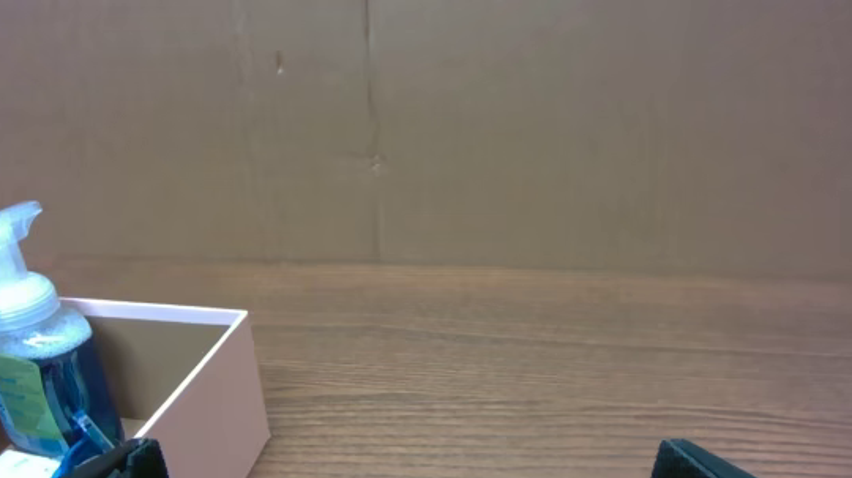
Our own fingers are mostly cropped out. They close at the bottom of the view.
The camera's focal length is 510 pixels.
The lateral offset of the bottle from the gripper fingertips is 22 centimetres left.
Looking down the gripper's axis, the fingertips are behind the bottle by 19 centimetres.
